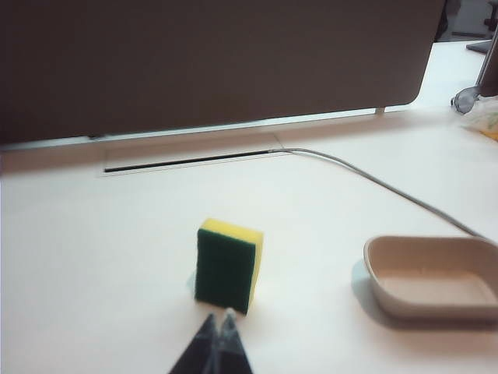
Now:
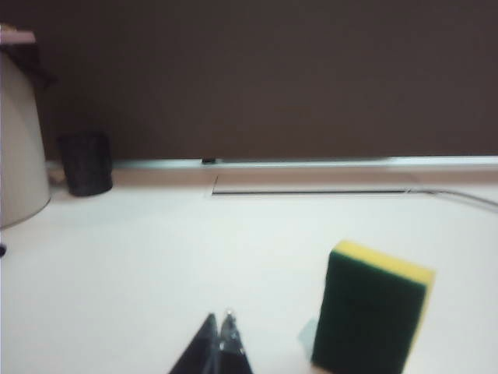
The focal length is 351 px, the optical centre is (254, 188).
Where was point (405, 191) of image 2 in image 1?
[268, 151]
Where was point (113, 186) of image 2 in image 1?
[3, 173]
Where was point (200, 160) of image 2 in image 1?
[86, 137]
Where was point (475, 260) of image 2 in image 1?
[309, 206]
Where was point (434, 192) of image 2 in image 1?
[290, 150]
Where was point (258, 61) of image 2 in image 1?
[130, 41]
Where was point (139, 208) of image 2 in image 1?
[33, 195]
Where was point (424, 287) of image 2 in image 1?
[255, 245]
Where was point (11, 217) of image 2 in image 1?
out of view
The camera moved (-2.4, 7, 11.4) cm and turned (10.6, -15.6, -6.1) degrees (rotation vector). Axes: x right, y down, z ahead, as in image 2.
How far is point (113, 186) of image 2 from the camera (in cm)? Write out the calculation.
In image 1: (3, 173)
Lens distortion: small
Corrected for the turn = (3, 173) rotated by (-10.6, 15.6, 6.1) degrees = (125, 218)
Parallax in y = 218 − 186 = 32 px
Pixels from centre = 218 − 188 = 30 px
Depth = (focal length × move down − pixels from centre × move ahead) / parallax = (351 × 7 − 30 × 11.4) / 32 = (2457 − 342) / 32 = 2115 / 32 = 66.1 cm
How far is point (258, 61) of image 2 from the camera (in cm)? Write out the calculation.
In image 1: (130, 41)
Lens distortion: small
Corrected for the turn = (130, 41) rotated by (-10.6, 15.6, 6.1) degrees = (245, 112)
Parallax in y = 112 − 61 = 51 px
Pixels from centre = 112 − 188 = -76 px
Depth = (focal length × move down − pixels from centre × move ahead) / parallax = (351 × 7 − (-76) × 11.4) / 51 = (2457 − (-866.4)) / 51 = 3323.4 / 51 = 65.2 cm
